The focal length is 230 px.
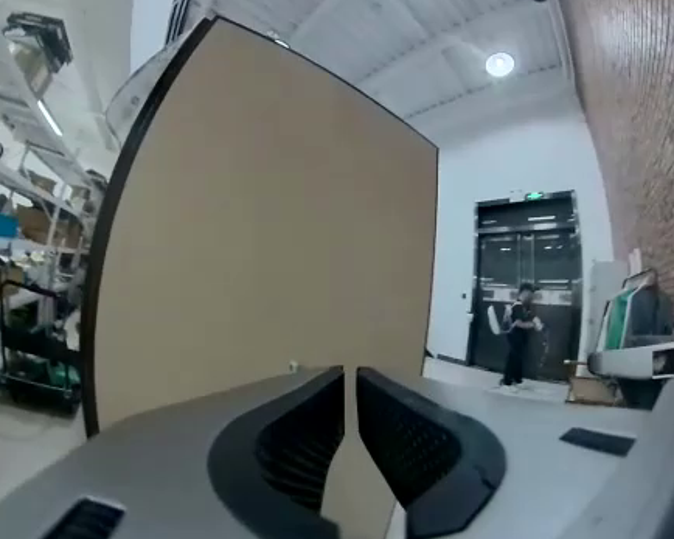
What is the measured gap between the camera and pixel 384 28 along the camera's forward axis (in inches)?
111.71

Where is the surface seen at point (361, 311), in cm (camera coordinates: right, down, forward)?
(6.3, 11.2, 61.6)

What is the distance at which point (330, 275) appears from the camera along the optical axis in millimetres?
570

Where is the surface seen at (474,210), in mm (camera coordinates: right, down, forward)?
(2436, -1022, 3664)

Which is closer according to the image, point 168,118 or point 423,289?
point 168,118

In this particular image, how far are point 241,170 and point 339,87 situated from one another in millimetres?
400

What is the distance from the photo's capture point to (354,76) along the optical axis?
4.023 m

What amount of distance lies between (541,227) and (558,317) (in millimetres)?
1428

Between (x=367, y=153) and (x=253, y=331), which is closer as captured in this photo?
(x=253, y=331)

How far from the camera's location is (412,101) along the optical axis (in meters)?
4.295

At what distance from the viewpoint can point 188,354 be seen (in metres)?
0.412

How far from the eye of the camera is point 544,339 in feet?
9.068

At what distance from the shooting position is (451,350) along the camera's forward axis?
3806mm

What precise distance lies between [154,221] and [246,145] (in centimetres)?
24.6

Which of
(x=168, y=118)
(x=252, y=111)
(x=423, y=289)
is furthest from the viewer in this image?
(x=423, y=289)

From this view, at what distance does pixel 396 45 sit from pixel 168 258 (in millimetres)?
5106

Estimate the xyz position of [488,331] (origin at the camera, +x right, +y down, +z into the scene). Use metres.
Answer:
(2.490, 1.085, 3.424)

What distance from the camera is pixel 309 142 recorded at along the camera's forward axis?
0.535 meters

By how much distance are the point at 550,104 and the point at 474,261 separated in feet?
10.712

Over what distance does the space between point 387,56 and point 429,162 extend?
456.8 cm

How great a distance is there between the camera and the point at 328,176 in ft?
1.852

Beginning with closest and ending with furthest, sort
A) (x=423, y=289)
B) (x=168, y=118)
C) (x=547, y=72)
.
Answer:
1. (x=168, y=118)
2. (x=423, y=289)
3. (x=547, y=72)

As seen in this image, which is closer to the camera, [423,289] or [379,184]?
[379,184]
